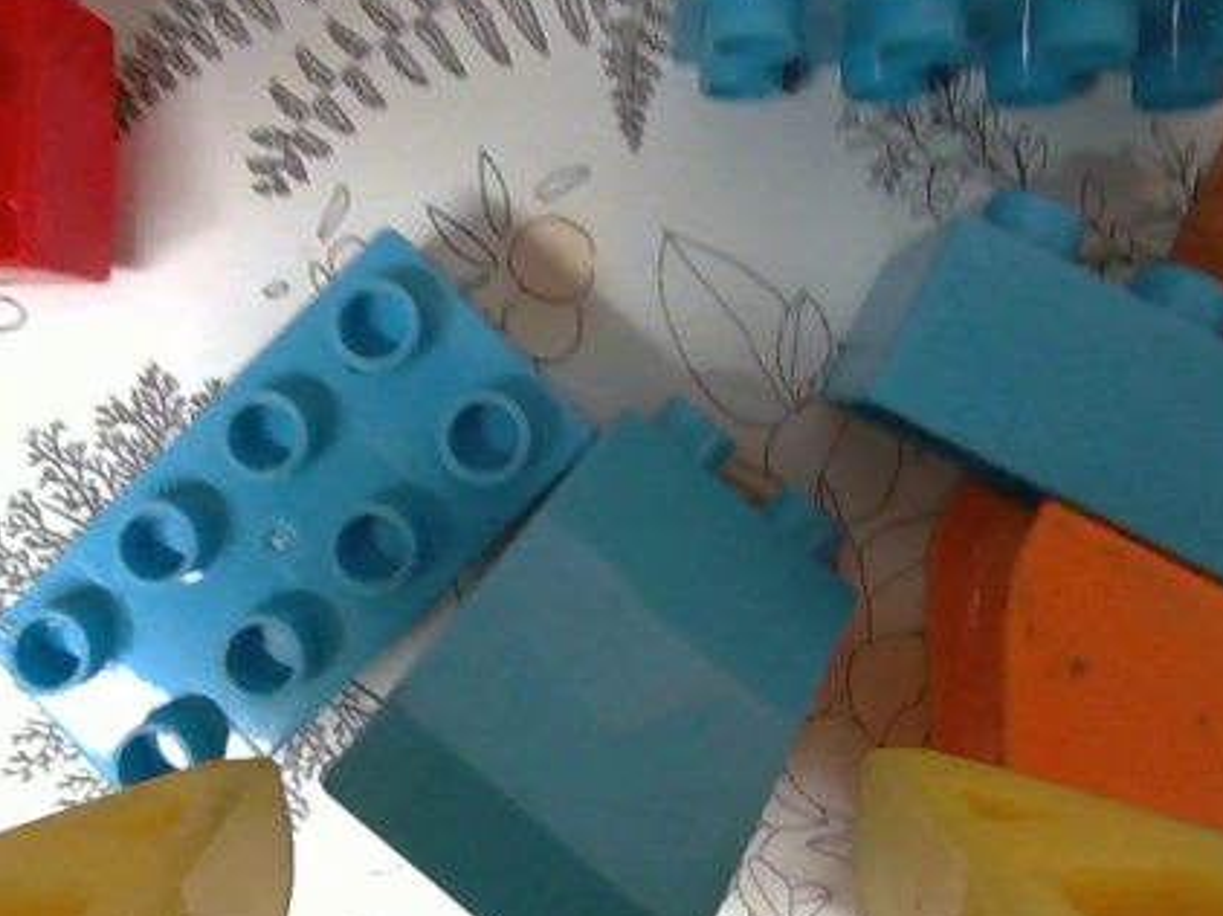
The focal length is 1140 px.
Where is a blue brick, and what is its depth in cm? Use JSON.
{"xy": [595, 711], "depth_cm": 10.1}
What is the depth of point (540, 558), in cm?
10.4
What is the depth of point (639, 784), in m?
0.100
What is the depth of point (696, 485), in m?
0.115
